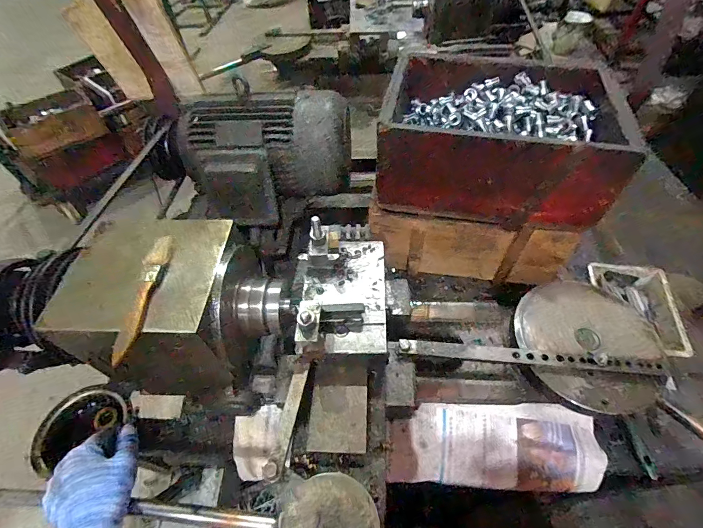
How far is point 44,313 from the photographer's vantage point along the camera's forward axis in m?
0.377

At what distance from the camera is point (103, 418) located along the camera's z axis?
0.568 m

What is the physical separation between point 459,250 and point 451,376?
0.873 feet

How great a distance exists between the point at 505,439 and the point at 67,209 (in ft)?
7.170

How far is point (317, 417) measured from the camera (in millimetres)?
434

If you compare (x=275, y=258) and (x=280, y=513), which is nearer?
(x=280, y=513)

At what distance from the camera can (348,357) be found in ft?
1.533

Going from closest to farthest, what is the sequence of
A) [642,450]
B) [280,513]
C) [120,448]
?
1. [280,513]
2. [120,448]
3. [642,450]

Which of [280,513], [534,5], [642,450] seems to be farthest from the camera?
[534,5]

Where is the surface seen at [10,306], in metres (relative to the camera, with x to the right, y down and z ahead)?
(-0.429, 0.053, 0.452)

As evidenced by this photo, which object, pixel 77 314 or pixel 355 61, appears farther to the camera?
pixel 355 61

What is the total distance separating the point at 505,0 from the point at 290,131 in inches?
32.84

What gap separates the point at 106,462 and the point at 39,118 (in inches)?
82.05

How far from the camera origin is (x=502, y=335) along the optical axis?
0.543 metres

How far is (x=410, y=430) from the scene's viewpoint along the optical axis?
21.19 inches

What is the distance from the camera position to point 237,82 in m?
0.629

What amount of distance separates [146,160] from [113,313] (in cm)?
37.4

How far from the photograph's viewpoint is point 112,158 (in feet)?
6.205

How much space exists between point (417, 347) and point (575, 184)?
0.319 metres

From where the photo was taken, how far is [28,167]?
5.554 feet

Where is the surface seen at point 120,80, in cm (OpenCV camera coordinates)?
(-51.7, -41.1, 80.4)

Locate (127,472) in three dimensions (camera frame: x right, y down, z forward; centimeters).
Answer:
(-24.7, 23.0, 39.6)

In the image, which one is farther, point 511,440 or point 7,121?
point 7,121
